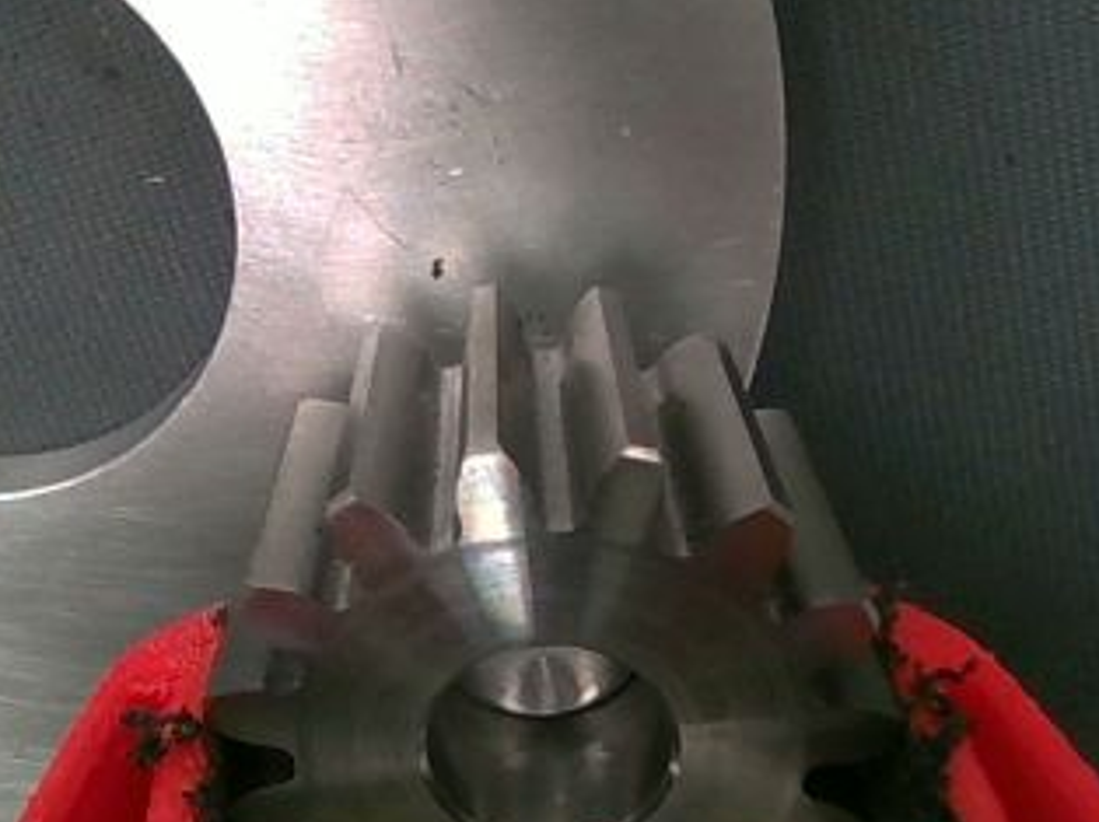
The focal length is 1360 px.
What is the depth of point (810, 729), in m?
0.080
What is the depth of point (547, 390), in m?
0.093
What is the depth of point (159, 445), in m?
0.119
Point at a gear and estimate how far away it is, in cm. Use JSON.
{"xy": [551, 680], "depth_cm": 8.7}
